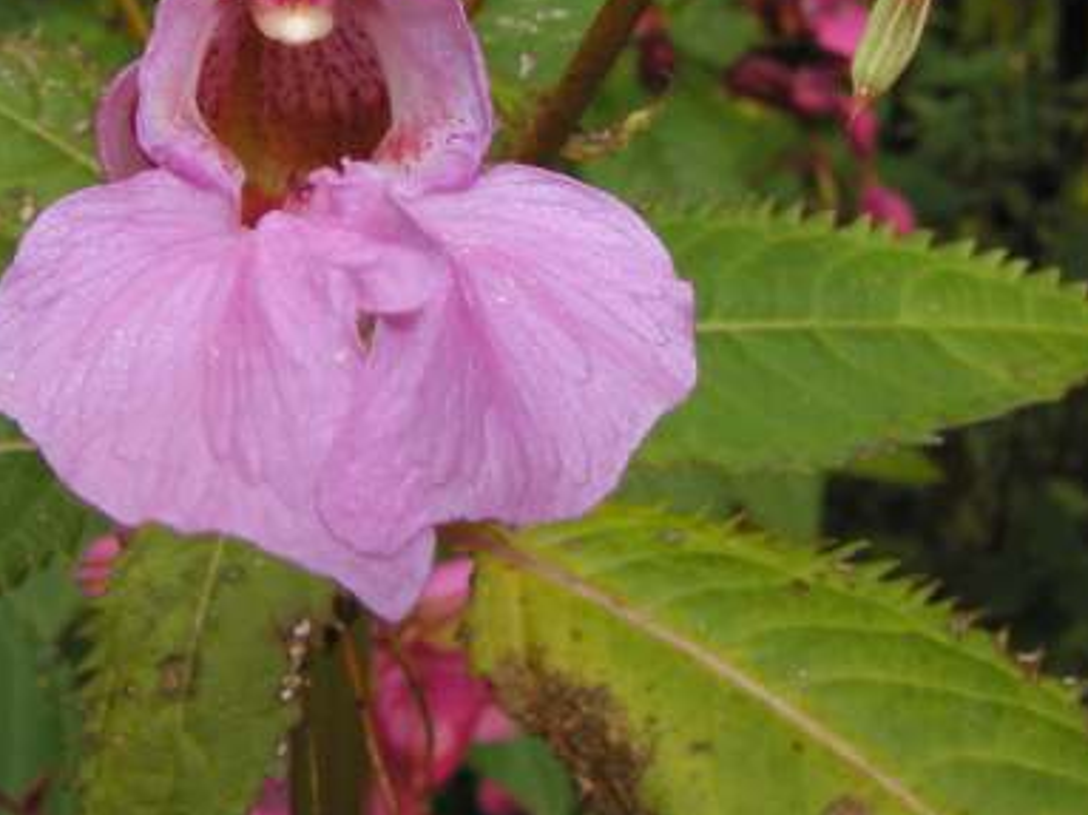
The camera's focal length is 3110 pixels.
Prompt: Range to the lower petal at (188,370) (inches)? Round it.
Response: 4 inches.

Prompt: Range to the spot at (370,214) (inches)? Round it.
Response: 5 inches.

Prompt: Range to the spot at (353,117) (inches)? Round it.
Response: 5 inches.

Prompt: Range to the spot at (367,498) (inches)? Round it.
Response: 4 inches.

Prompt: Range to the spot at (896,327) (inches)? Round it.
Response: 6 inches.

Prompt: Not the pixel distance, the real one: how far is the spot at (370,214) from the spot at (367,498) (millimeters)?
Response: 13 millimeters.

